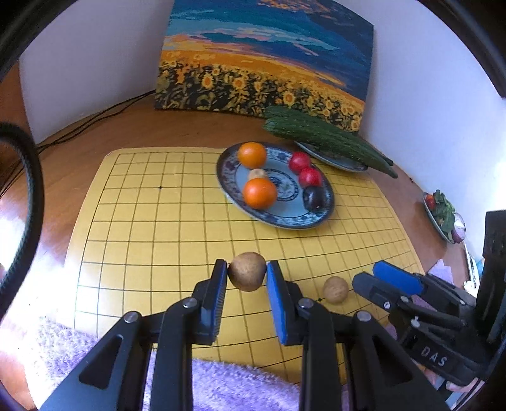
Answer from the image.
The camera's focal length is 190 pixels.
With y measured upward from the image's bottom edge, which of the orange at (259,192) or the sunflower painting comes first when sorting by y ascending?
the orange

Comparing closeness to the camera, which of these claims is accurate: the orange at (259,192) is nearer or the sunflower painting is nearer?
the orange is nearer

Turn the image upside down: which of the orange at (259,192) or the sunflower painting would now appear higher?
the orange

